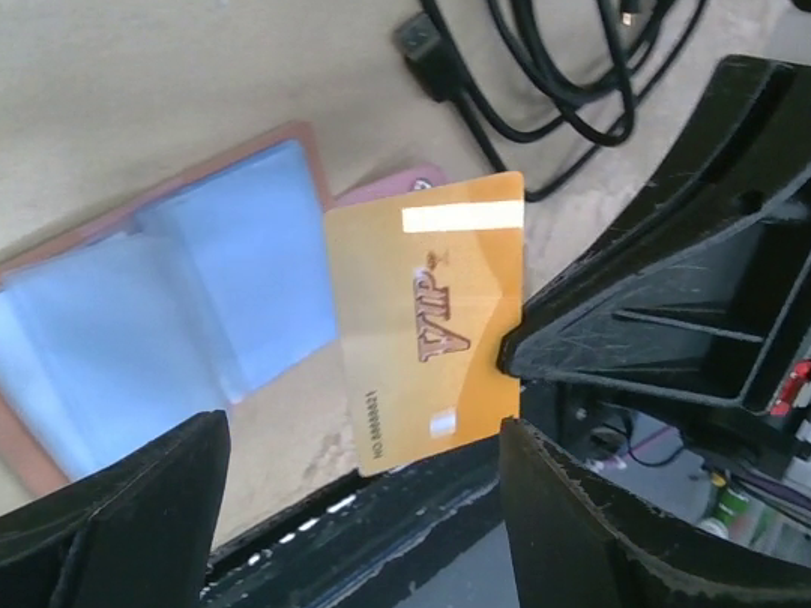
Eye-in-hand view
Along the approach direction, how far is the yellow-orange card marked VIP @ (427, 243) past the fingertips in meters?
Answer: ~0.043 m
Align with the yellow-orange card marked VIP @ (427, 243): left or right?
Answer: right
